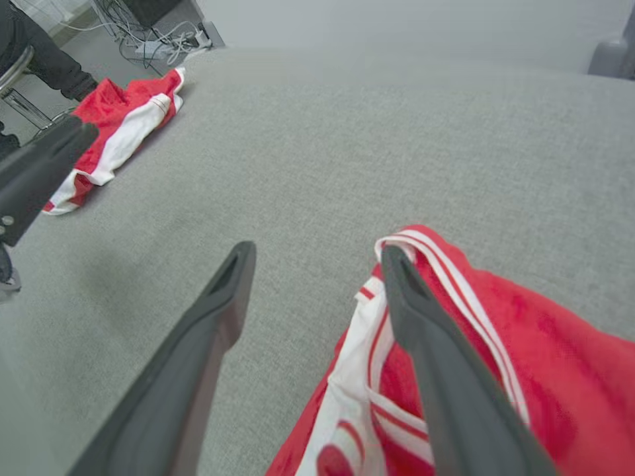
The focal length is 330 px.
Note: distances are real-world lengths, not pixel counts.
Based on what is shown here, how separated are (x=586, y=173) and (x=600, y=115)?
68 millimetres

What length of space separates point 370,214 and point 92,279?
262 millimetres

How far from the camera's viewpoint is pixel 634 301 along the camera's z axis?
15.8 centimetres

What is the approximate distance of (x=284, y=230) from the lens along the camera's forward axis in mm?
251

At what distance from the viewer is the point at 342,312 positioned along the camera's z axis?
203 millimetres

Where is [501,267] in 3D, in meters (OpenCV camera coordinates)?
(0.108, 0.017, 0.187)

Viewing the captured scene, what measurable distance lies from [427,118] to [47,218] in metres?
0.44

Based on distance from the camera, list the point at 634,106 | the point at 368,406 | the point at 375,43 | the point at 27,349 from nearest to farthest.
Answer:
the point at 368,406
the point at 634,106
the point at 27,349
the point at 375,43

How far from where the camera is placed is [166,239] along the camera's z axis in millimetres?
289

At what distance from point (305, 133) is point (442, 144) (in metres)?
0.13

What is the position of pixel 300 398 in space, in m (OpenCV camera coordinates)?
(-0.010, 0.092, 0.186)

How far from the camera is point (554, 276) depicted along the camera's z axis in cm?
17.6

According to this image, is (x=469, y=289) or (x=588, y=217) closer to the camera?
(x=469, y=289)

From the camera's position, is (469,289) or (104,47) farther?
(104,47)

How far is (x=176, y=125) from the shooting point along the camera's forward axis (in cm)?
39.5

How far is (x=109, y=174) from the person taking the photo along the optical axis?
37.5 centimetres

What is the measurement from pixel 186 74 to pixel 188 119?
14.3cm

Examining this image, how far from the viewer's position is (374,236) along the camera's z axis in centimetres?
22.3

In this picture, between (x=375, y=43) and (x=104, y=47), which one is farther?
(x=104, y=47)

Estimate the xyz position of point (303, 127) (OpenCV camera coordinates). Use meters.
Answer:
(-0.014, -0.108, 0.316)

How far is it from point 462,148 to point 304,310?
0.17 m

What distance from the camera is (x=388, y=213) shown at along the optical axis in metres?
0.23

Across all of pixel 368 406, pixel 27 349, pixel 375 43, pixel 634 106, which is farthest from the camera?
pixel 375 43
